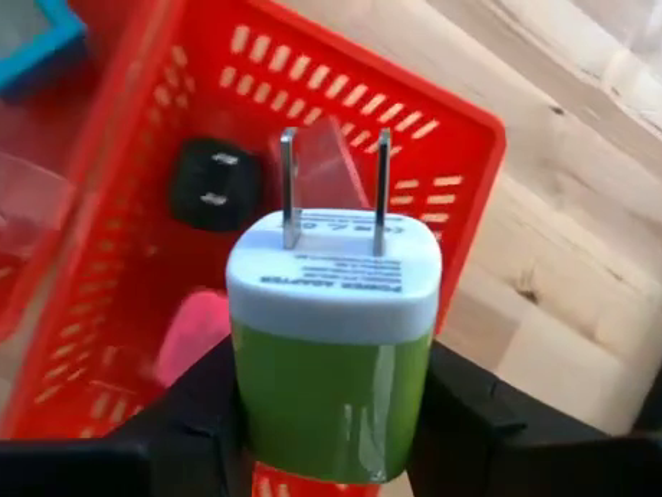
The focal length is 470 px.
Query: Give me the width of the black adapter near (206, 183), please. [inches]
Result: 1.2
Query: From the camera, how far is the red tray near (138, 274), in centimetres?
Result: 18.1
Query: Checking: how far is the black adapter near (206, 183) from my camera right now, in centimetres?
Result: 15.6
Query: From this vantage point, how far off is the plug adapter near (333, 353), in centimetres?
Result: 6.5
